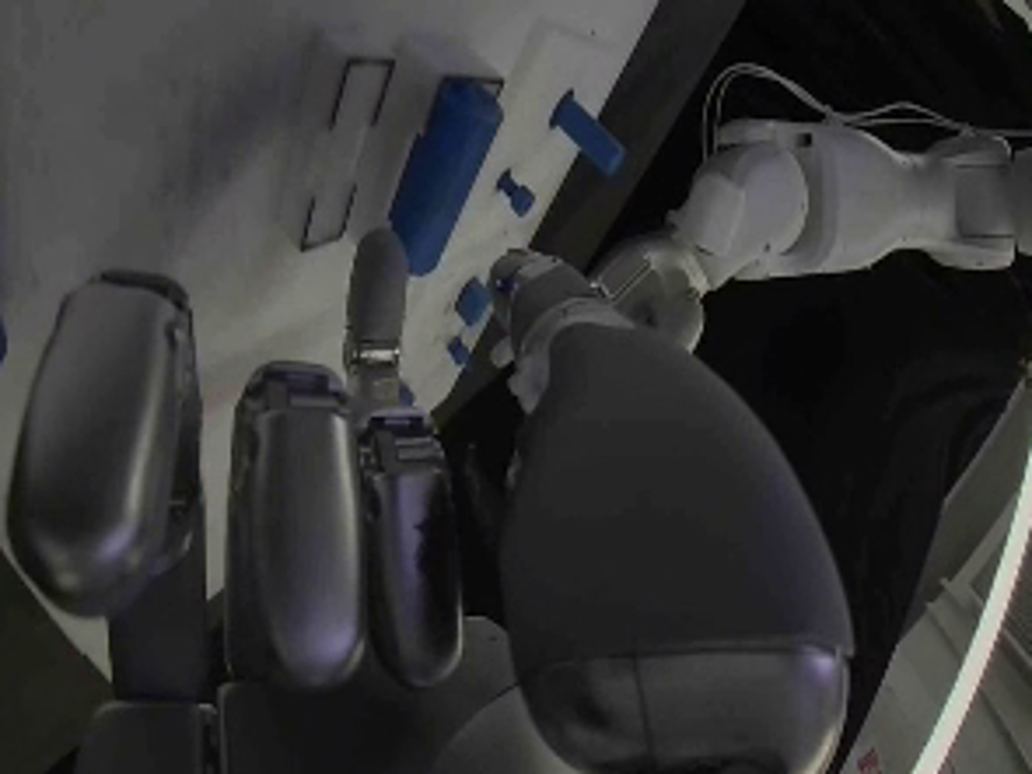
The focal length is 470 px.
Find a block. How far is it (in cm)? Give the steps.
Position in the image: (442, 173)
Edges: (411, 158), (471, 185)
Size in pixels = sqrt((471 - 411)^2 + (185 - 158)^2) = 66 px
Actual size ≈ 2.2 cm
Distance = focal length * actual size / size in pixels = 470 * 2.2 / 66 = 15.7 cm
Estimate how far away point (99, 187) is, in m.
0.09
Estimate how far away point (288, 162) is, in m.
0.13
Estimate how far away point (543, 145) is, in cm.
27.3
